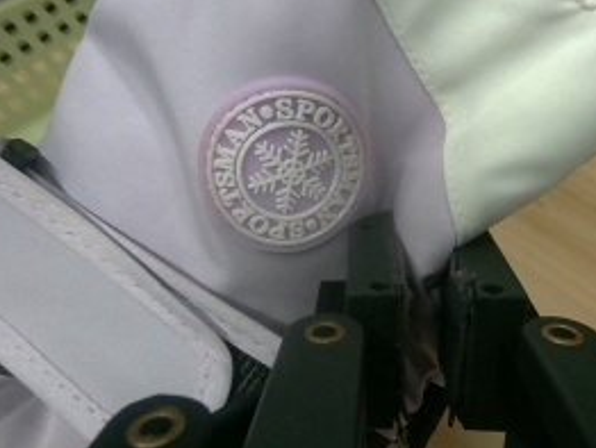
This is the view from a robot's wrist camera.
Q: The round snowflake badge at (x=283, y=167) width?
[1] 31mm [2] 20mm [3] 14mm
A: 1
